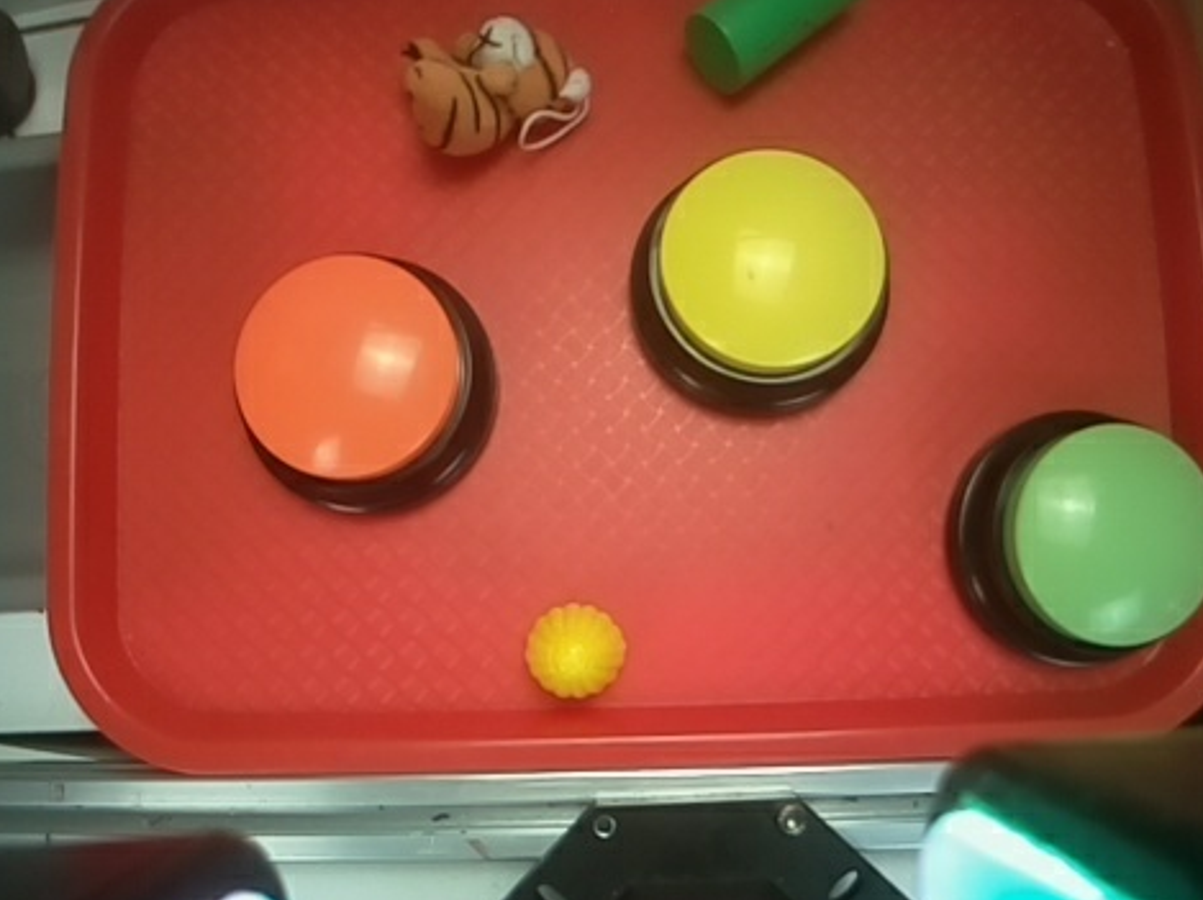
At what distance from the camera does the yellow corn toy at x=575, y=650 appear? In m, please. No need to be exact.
Approx. 0.26 meters
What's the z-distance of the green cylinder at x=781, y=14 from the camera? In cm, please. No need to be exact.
Approx. 26 centimeters
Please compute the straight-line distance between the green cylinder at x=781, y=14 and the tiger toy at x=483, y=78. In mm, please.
Approx. 99 millimeters
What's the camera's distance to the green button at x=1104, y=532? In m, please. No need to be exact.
Approx. 0.25 meters
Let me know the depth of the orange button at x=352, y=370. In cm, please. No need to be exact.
Approx. 25 centimeters
